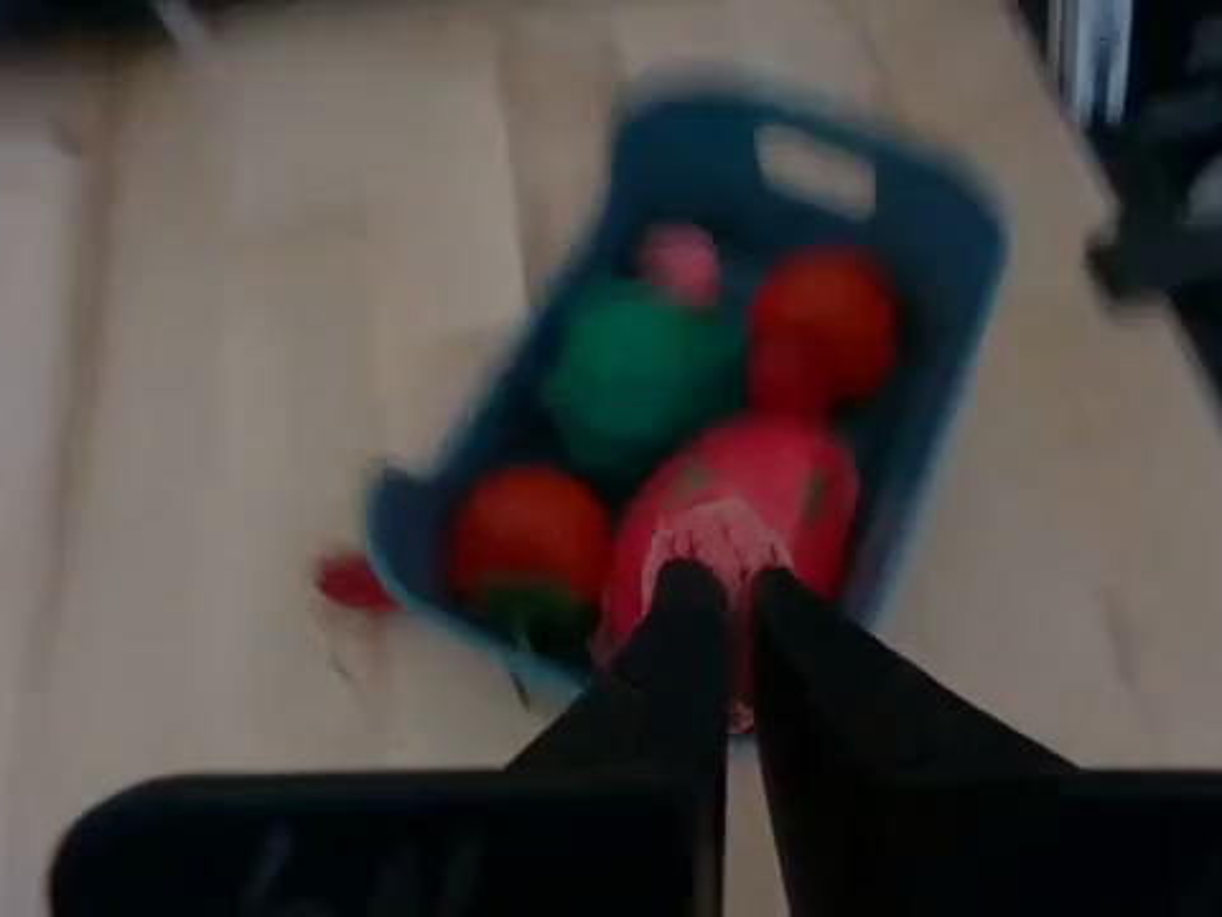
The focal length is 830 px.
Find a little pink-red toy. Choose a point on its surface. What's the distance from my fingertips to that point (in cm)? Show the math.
Where the fingertips would meet: at (734, 610), depth ≈ 11.0 cm
Little pink-red toy: at (678, 250), depth ≈ 22.5 cm
Ahead = object depth - fingertip depth = 22.5 - 11.0 = 11.5 cm
Right of the fingertips ≈ -0.4 cm
Down from the fingertips ≈ -7.8 cm
Straight-line distance = √(ahead² + right² + down²) = √(11.5² + (-0.4)² + (-7.8)²) = 13.9 cm
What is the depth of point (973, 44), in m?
0.305
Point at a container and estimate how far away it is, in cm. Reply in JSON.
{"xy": [739, 161], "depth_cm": 22.8}
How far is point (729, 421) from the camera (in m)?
0.208
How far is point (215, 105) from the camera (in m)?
0.289
